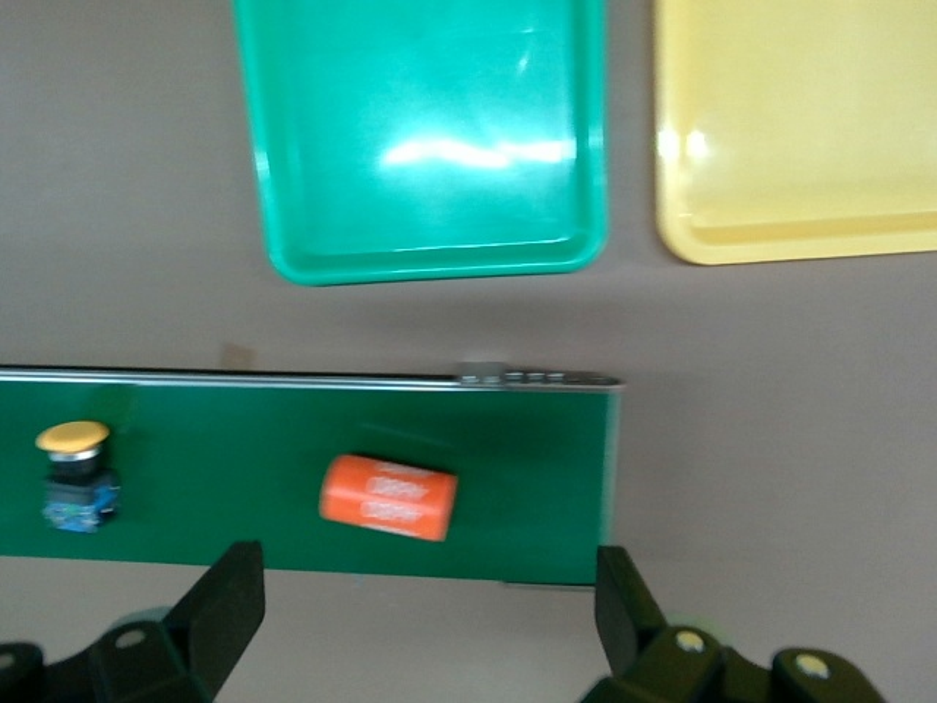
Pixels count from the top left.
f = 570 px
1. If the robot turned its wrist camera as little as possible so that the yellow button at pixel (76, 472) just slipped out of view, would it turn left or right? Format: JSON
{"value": "right"}
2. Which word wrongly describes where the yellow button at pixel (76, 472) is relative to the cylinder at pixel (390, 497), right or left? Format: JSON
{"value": "right"}
